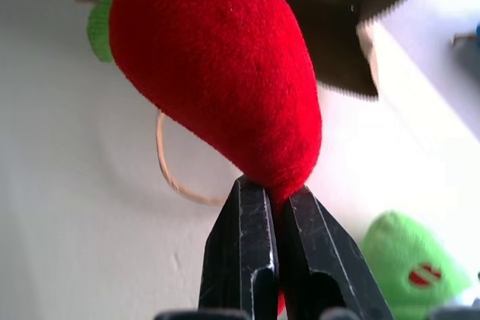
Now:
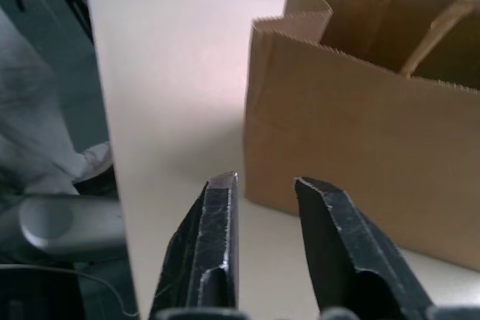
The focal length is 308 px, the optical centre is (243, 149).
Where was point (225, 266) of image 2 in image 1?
on the gripper
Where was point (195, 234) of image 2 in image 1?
on the gripper
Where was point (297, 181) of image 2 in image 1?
on the gripper
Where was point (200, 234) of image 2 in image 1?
on the gripper
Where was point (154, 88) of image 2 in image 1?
out of view
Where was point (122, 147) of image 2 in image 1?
out of view
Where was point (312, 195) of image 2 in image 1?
on the gripper
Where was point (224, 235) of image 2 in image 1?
on the gripper
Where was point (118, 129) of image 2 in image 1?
out of view
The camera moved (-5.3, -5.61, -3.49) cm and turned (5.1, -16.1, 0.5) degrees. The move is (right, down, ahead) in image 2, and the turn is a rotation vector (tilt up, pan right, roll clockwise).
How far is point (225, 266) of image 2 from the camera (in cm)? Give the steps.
Match in image 1: it moves with the camera, so can't triangulate
Depth by eye ≈ 5.8 cm
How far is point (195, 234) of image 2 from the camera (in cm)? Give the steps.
Match in image 1: it moves with the camera, so can't triangulate
Depth by eye ≈ 6.4 cm
